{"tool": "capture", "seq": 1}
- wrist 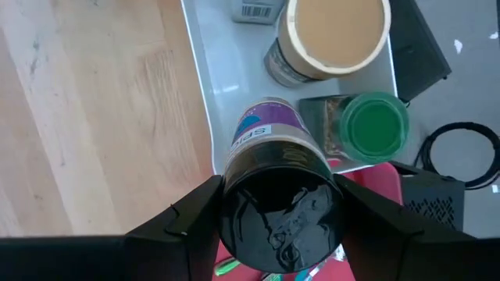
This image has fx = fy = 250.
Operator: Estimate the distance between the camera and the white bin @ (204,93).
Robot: 204 mm.
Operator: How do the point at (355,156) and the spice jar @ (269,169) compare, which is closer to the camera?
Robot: The spice jar @ (269,169).
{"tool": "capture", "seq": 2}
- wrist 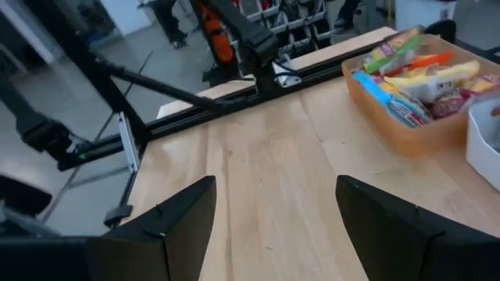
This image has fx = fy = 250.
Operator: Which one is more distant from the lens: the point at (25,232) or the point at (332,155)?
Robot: The point at (25,232).
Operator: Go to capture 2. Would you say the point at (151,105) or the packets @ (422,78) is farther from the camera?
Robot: The point at (151,105).
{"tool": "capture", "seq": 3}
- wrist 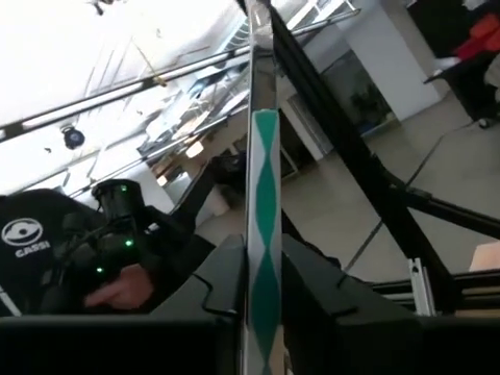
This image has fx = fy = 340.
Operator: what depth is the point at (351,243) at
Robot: 3283 mm.
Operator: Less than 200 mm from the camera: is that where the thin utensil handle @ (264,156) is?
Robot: Yes.
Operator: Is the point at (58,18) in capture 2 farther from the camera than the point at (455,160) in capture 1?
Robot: No.
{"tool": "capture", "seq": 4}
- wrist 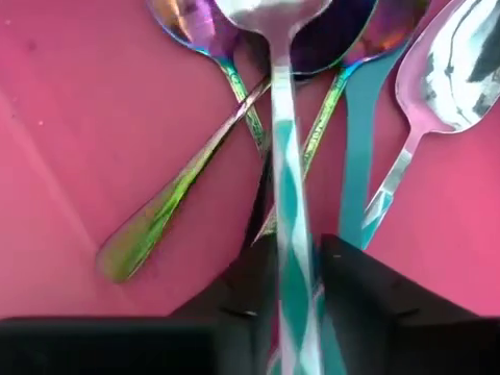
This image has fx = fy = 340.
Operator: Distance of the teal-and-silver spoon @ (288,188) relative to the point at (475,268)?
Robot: 92 mm.
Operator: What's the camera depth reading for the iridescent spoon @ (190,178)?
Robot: 120 mm.
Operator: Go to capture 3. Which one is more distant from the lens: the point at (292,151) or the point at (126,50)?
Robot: The point at (292,151).
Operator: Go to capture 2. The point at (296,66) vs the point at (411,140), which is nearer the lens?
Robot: The point at (411,140).
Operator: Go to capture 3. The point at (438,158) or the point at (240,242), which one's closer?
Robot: The point at (240,242).
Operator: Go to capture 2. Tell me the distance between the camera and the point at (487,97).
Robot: 322 mm.
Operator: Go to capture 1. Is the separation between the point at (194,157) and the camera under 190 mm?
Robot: No.
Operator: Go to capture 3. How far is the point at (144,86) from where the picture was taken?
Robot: 4136 mm.
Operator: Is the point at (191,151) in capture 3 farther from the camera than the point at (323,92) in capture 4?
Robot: Yes.
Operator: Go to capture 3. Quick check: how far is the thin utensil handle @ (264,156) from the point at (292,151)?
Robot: 6104 mm.
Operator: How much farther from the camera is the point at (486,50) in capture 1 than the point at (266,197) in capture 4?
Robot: 1016 mm.
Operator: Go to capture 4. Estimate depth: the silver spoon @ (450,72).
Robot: 110 mm.
